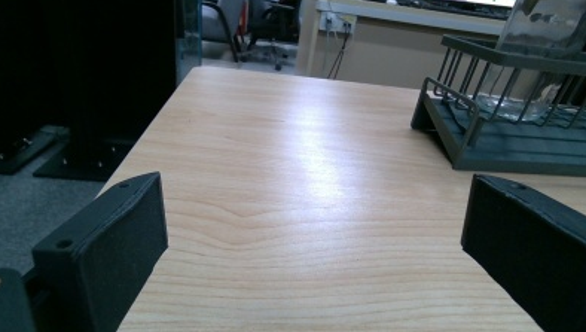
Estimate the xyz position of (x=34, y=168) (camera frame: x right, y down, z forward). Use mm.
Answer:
(-1041, 12, 1263)

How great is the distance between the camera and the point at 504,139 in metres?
0.32

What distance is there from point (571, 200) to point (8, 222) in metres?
1.38

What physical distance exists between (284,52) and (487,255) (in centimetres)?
363.7

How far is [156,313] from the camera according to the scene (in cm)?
13.9

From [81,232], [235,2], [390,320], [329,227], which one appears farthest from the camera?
[235,2]

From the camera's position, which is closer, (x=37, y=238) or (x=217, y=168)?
(x=217, y=168)

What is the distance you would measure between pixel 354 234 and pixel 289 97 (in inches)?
9.98

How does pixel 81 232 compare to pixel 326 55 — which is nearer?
pixel 81 232

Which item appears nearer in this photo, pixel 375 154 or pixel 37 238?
pixel 375 154

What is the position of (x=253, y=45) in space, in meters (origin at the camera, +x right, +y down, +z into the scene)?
(-0.426, -1.294, 3.448)

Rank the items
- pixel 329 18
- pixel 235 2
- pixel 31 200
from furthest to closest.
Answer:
pixel 235 2, pixel 329 18, pixel 31 200

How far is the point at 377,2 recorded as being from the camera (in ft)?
5.08

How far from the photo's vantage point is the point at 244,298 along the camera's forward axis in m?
0.15

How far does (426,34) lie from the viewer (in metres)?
1.56

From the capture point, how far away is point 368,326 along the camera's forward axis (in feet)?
0.49

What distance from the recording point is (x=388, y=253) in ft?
0.63

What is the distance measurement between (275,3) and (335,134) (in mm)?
3151

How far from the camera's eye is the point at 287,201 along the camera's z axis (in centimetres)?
22.3

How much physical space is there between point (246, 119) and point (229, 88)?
0.10 meters

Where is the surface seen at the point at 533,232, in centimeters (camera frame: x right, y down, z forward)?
(5.5, 1.5, 7.4)

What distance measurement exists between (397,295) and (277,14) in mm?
3322

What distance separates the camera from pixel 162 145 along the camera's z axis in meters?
0.27
